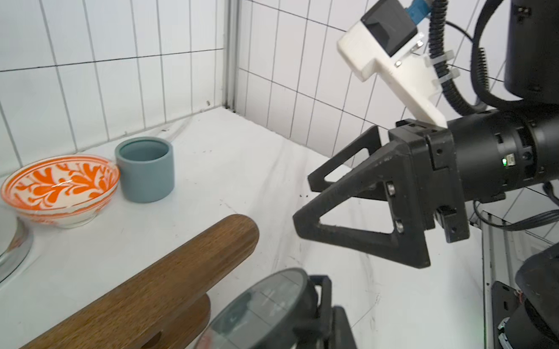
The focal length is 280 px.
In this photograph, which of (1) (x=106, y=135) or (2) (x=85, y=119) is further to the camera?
(1) (x=106, y=135)

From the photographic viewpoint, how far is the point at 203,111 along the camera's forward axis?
0.797m

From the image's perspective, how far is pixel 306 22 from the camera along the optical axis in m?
0.657

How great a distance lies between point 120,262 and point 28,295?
8.0 centimetres

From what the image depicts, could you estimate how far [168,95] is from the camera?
0.708 meters

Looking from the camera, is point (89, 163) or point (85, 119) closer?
point (89, 163)

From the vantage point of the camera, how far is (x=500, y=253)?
47.6cm

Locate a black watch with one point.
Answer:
(257,330)

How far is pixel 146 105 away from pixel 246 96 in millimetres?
272

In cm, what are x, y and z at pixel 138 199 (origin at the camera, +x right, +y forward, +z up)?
(-20.6, 46.8, -3.3)

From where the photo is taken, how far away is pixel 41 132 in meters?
0.543

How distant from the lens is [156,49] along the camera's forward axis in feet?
2.087

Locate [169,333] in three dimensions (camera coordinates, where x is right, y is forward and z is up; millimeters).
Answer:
(-105, 311, -147)

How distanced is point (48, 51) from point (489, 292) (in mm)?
777

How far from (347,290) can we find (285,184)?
0.736 ft

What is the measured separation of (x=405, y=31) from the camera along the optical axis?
0.166m

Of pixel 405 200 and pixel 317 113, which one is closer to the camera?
pixel 405 200

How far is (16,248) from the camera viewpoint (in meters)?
0.374
